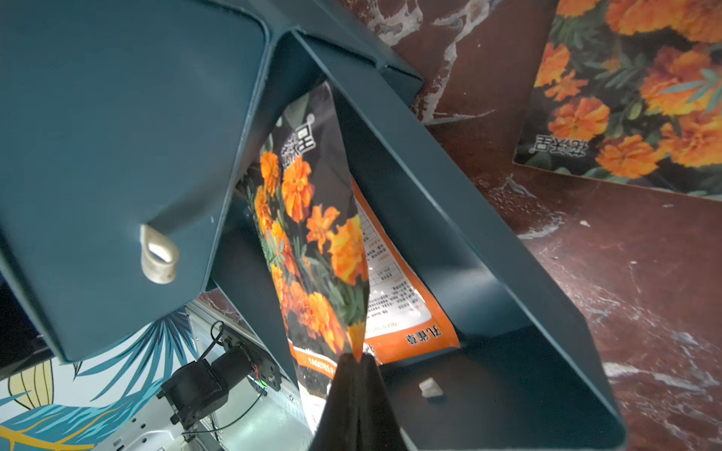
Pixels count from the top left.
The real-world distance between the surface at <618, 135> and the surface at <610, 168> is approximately 1.8cm.
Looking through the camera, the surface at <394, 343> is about 21.6cm away.
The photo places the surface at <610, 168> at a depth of 15.0cm.
